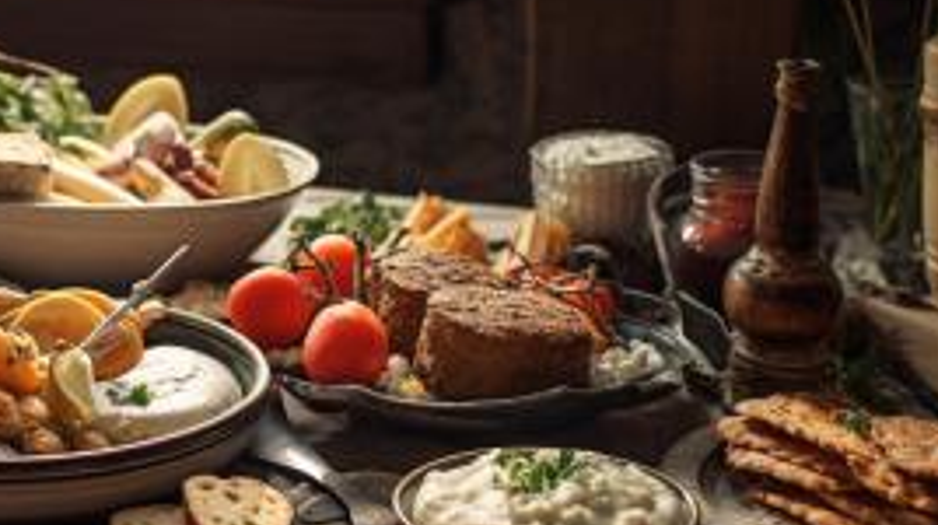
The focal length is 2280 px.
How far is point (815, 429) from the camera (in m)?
2.045
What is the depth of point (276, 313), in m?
2.383
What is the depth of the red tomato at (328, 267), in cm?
250.8
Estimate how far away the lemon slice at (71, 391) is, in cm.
205.3
